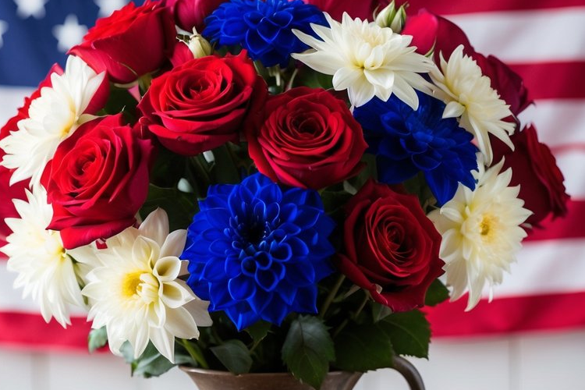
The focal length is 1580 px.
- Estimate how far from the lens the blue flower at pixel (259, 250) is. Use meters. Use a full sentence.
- The distance between the lens and the blue flower at pixel (259, 250) is 0.990 metres.
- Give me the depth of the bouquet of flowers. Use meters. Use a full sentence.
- The distance from the camera to the bouquet of flowers is 1.012 metres.
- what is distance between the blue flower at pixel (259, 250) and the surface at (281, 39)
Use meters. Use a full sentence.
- The vector from the blue flower at pixel (259, 250) to the surface at (281, 39) has a length of 0.153 metres.
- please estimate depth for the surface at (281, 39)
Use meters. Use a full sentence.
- Measured from the camera, the surface at (281, 39) is 1.050 metres away.
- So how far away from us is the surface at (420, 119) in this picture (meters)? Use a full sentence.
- Measured from the camera, the surface at (420, 119) is 1.068 metres away.
